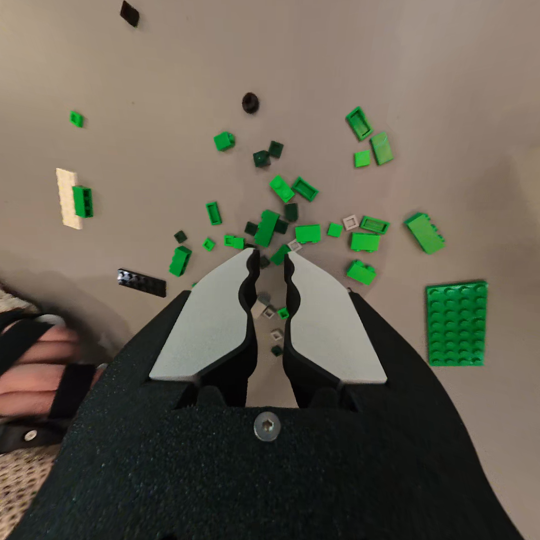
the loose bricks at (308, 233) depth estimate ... 15.1 centimetres
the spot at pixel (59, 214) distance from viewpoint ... 20.6 centimetres
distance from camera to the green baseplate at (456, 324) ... 15.3 centimetres
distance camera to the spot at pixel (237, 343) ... 7.2 centimetres
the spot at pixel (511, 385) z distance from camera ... 16.2 centimetres
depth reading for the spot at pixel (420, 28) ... 11.0 centimetres
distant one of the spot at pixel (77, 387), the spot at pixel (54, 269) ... the spot at pixel (54, 269)
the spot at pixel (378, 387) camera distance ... 6.1 centimetres
